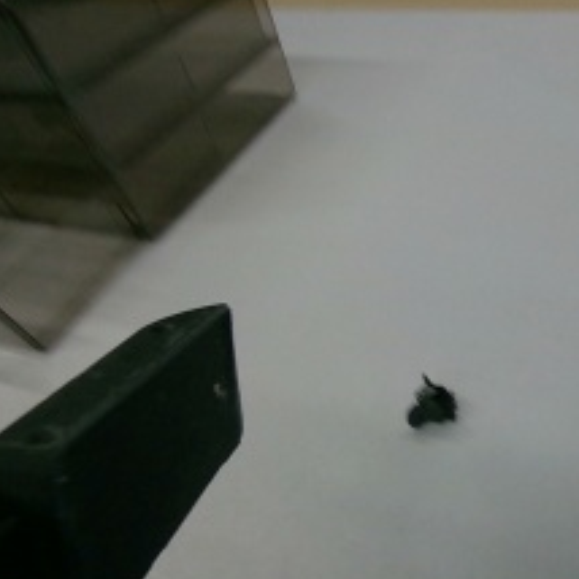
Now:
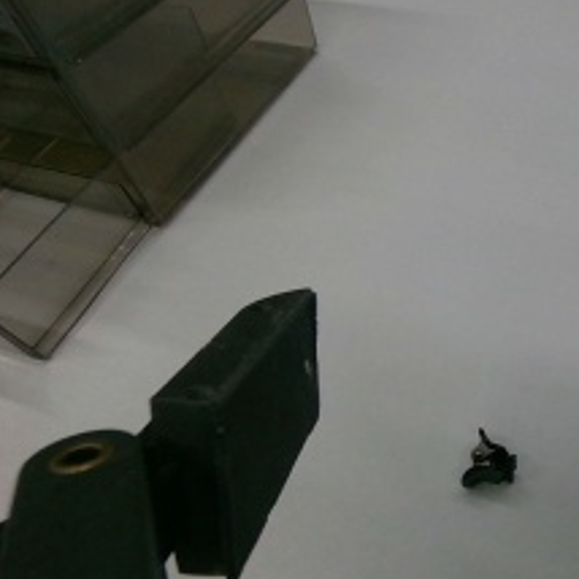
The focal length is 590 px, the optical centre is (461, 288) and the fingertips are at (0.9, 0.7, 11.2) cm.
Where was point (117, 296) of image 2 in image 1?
[113, 299]
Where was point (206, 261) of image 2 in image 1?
[193, 267]
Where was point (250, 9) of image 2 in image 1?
[234, 60]
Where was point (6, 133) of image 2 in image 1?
[20, 168]
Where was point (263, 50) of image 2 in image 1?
[246, 95]
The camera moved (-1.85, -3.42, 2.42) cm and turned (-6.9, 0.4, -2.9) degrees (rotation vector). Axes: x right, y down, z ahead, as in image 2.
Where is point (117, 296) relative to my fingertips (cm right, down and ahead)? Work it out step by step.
Same point in image 1: (113, 299)
Lens distortion: small
Without the rotation = (113, 299) rotated by (6.9, -0.4, 2.9) degrees = (107, 210)
Parallax in y = 210 − 296 = -86 px
Pixels from centre = 210 − 288 = -78 px
Depth = (focal length × move down − pixels from centre × move ahead) ÷ parallax = (590 × (-3.42) − (-78) × 2.42) ÷ (-86) = (-2017.8 − (-188.76)) ÷ (-86) = -1829.04 ÷ (-86) = 21.3 cm
Right of the camera = (x − centre x) × depth ÷ focal length = (117 − 461) × 21.3 ÷ 590 = -12.4 cm
Down from the camera = (y − centre y) × depth ÷ focal length = (296 − 288) × 21.3 ÷ 590 = 0.3 cm
From the fingertips = (right, down, depth) − fingertips = (-12.4, 0.3, 21.3) − (0.9, 0.7, 11.2) = (-13.3, -0.4, 10.1) cm
Between the fingers? no
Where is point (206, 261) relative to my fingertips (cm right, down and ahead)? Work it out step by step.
Same point in image 1: (193, 267)
Lens distortion: small
Without the rotation = (193, 267) rotated by (6.9, -0.4, 2.9) degrees = (188, 181)
Parallax in y = 181 − 261 = -80 px
Pixels from centre = 181 − 288 = -107 px
Depth = (focal length × move down − pixels from centre × move ahead) ÷ parallax = (590 × (-3.42) − (-107) × 2.42) ÷ (-80) = (-2017.8 − (-258.94)) ÷ (-80) = -1758.86 ÷ (-80) = 22.0 cm
Right of the camera = (x − centre x) × depth ÷ focal length = (206 − 461) × 22.0 ÷ 590 = -9.5 cm
Down from the camera = (y − centre y) × depth ÷ focal length = (261 − 288) × 22.0 ÷ 590 = -1.0 cm
From the fingertips = (right, down, depth) − fingertips = (-9.5, -1.0, 22.0) − (0.9, 0.7, 11.2) = (-10.4, -1.7, 10.8) cm
Between the fingers? no
